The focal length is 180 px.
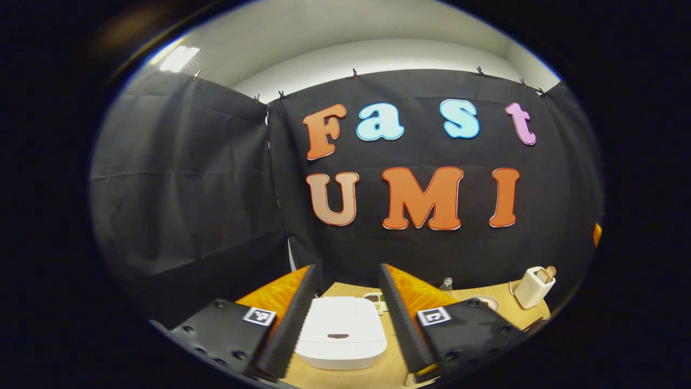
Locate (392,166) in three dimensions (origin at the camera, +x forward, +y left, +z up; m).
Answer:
(0.763, -0.220, 0.153)

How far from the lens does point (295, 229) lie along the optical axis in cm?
106.8

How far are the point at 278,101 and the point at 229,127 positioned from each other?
48.6cm

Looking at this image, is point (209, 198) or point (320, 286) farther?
point (320, 286)

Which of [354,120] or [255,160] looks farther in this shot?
[255,160]

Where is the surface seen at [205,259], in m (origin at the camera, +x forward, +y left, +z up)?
(0.516, 0.596, -0.311)

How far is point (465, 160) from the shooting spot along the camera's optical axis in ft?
2.017

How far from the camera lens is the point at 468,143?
1.967 ft

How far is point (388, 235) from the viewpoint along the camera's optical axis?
0.791m

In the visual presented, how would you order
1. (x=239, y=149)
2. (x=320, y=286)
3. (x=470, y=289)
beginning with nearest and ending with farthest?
(x=470, y=289) < (x=239, y=149) < (x=320, y=286)

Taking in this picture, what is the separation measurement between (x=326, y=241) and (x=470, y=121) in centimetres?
106.1

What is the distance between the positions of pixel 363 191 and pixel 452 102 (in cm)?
69.6

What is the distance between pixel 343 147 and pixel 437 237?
686 millimetres

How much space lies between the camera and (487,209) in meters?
0.580

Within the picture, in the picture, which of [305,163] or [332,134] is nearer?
[332,134]

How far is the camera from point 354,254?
88.2 cm

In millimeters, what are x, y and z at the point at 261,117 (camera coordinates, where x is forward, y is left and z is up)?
(1012, 594, 631)

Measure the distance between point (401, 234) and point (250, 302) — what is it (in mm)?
772

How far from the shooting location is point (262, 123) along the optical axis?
3.355 ft

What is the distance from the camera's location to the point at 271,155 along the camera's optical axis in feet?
3.442

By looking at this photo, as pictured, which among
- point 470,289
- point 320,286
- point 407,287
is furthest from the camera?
point 320,286

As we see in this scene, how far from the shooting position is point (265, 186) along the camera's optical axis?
0.974 meters

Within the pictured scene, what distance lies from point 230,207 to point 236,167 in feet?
0.811
